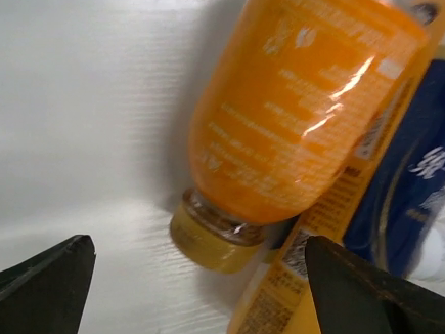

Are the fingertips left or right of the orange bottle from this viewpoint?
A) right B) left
B
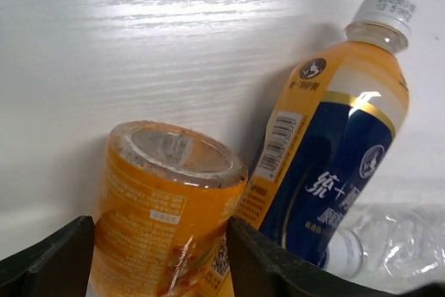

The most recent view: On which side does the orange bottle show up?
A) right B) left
B
